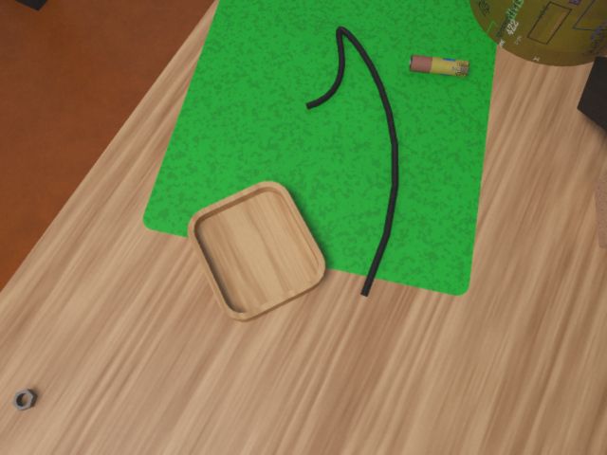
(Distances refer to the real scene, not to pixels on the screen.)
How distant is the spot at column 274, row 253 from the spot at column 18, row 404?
21.0 centimeters
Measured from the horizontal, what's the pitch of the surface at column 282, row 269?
0 degrees
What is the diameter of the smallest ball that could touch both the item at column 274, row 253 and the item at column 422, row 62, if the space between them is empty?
16.1 centimeters
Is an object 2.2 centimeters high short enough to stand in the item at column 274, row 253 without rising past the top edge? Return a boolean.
false
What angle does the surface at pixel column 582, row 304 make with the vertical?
90 degrees
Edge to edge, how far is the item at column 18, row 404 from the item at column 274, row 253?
14.4 centimeters
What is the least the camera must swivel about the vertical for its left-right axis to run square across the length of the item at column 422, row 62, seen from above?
81 degrees
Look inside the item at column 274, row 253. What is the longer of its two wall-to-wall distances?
8.5 centimeters
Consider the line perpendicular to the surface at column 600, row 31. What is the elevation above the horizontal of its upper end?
3 degrees
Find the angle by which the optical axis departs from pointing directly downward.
19 degrees
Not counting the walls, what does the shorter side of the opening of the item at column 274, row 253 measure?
7.5 centimeters
